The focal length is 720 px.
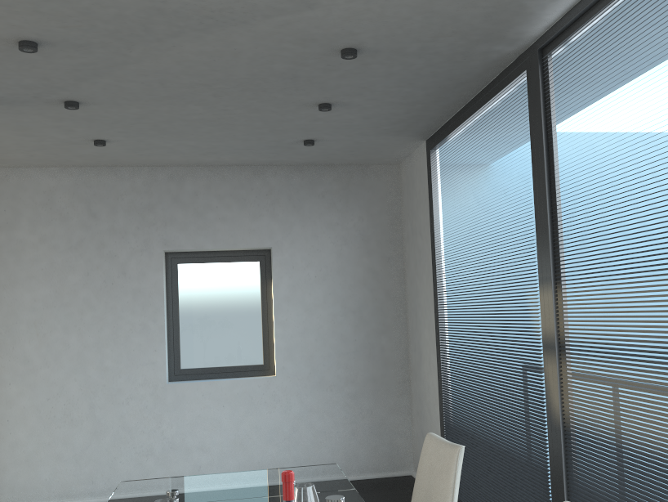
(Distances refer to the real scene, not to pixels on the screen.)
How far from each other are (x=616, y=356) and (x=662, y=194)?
0.72m

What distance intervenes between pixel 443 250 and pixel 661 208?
2676 mm

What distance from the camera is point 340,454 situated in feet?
20.1

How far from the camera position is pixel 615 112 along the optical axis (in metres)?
2.87

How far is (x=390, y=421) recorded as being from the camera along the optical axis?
6.20m

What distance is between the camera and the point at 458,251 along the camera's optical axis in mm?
4858

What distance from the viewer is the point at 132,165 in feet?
19.9

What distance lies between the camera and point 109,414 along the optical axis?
5.89 meters

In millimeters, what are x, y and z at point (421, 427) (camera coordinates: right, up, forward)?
(720, -1443, 5881)

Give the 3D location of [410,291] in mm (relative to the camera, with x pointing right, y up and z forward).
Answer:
(651, -345, 6140)

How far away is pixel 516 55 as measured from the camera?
373 cm

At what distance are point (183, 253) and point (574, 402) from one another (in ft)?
12.9

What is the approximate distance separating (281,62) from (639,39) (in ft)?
5.78

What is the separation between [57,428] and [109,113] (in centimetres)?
273

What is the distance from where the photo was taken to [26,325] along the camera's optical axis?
587cm

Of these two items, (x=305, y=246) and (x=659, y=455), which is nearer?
(x=659, y=455)

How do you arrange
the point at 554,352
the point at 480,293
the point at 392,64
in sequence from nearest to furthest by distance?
the point at 554,352
the point at 392,64
the point at 480,293

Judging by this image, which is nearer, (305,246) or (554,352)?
(554,352)

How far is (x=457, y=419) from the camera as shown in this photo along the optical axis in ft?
16.1

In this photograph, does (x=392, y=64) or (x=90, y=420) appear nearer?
(x=392, y=64)

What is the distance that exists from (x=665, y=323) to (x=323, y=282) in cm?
389

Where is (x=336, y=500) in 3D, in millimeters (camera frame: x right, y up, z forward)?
(7, -905, 2607)

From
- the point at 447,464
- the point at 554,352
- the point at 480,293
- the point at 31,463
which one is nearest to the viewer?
the point at 447,464
